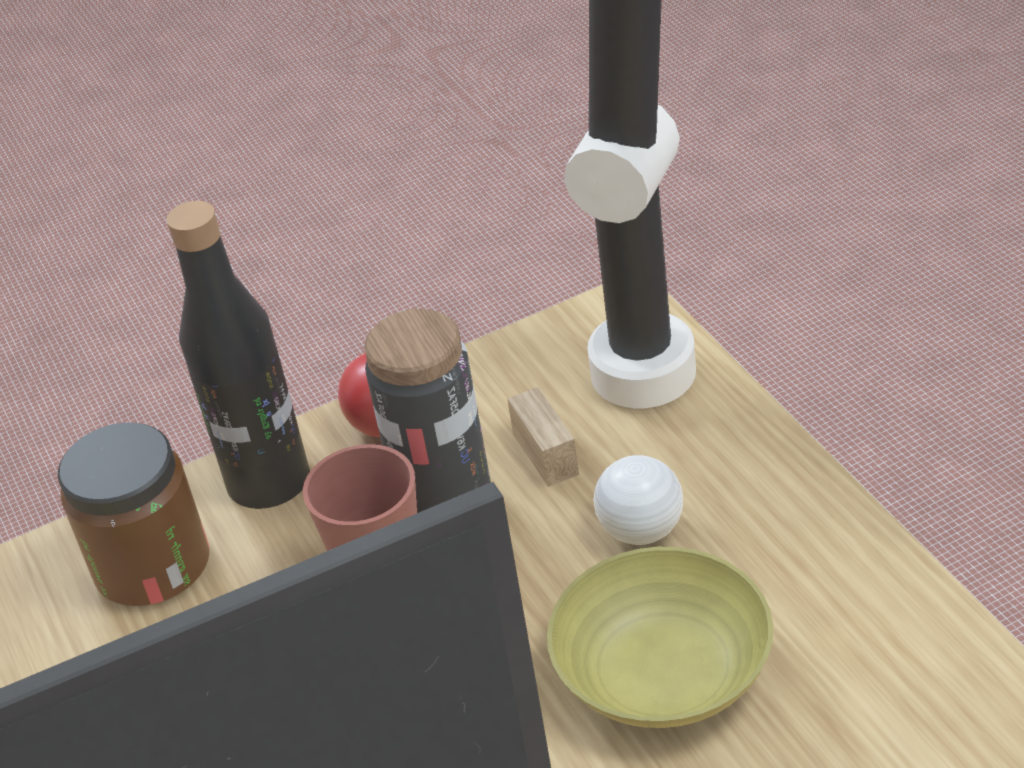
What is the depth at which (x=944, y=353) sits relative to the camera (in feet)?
7.206

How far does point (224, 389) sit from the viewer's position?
1199 millimetres

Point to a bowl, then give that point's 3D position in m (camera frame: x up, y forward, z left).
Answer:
[660,636], at (-0.156, 1.141, -0.092)

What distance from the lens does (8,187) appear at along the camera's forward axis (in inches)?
106.56

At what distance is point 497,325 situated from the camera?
2336 mm

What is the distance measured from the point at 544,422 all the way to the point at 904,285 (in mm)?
1154

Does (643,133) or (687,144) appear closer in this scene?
(643,133)

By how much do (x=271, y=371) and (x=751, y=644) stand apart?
0.359 meters

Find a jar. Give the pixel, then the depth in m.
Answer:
[427,402], 1.145 m

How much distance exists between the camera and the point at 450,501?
0.597 metres

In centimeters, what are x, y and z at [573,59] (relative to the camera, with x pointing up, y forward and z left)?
(49.0, 277.9, -9.3)

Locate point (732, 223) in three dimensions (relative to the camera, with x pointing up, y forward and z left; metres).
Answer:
(0.212, 2.433, -0.291)

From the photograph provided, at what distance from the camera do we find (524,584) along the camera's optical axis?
1192 millimetres

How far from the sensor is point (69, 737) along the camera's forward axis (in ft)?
1.887

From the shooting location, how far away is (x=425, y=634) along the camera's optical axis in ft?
2.031

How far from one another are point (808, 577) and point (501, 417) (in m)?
0.263

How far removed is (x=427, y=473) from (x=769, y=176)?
141.7 cm

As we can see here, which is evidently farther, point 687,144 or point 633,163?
point 687,144

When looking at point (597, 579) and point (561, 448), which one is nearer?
point (597, 579)
